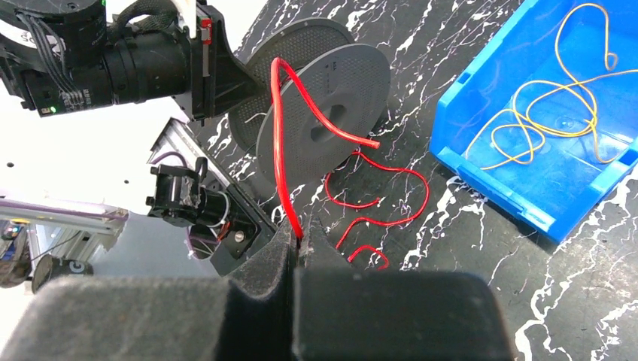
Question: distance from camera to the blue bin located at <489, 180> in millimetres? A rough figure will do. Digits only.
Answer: 323

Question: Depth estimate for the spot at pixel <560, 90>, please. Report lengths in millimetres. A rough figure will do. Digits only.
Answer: 358

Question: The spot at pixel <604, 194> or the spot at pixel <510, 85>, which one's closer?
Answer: spot at pixel <604, 194>

